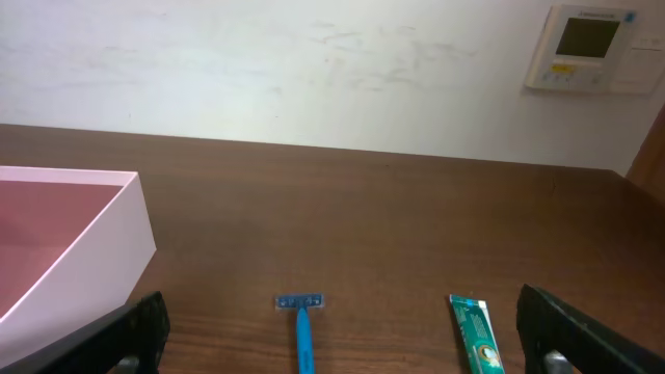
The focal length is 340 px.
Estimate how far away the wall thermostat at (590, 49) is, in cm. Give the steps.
Physical size ≈ 13.8 cm
Endpoints: (538, 45), (623, 52)
Size in the image = √((623 - 538)² + (52 - 45)²) = 85 px
Depth = focal length · physical size / size in the image = 340 · 13.8 / 85 = 55.2 cm
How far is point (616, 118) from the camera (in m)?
0.601
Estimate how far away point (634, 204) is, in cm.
53.2
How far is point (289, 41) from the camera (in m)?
0.546
